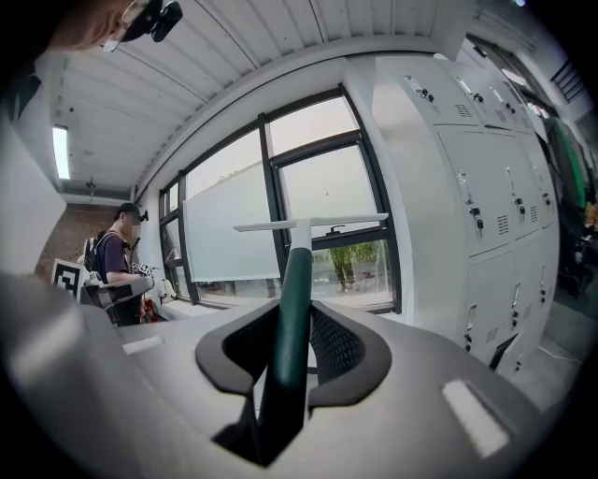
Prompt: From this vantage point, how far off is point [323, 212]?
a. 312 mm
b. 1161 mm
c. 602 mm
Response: b. 1161 mm

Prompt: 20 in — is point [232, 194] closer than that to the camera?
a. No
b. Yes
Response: a. No

